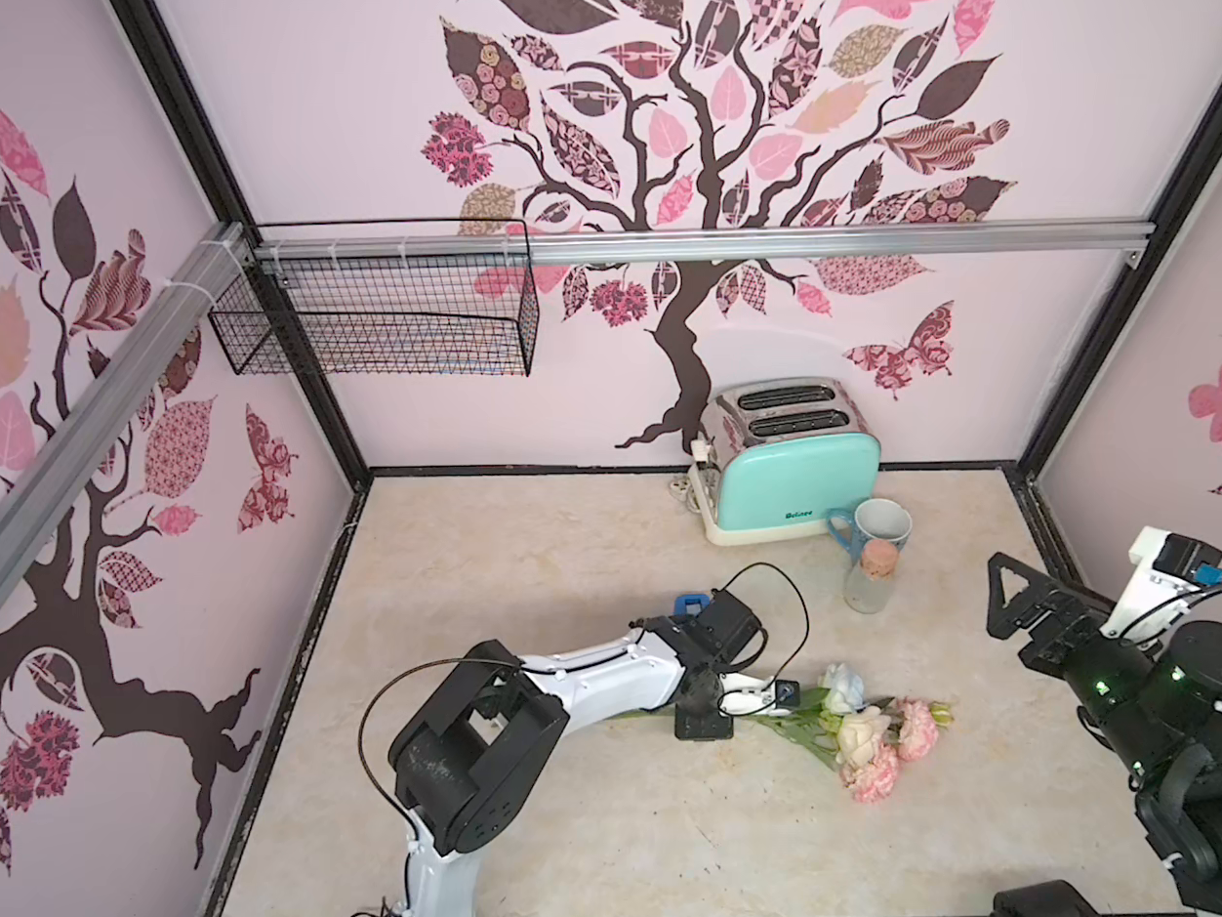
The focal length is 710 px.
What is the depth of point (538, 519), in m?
1.173
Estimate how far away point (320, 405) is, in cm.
111.6
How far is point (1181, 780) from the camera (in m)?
0.447
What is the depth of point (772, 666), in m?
0.810
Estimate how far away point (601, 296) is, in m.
1.032
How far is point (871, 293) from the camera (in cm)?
104.1
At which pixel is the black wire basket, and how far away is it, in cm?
(433, 314), 80.6 cm
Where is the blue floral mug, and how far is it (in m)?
(876, 517), 1.048 m
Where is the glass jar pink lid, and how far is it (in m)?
(866, 590), 1.036 m
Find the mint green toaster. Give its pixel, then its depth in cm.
(773, 457), 100.6 cm
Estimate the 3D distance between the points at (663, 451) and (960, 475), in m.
0.522
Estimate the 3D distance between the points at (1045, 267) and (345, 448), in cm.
112.2
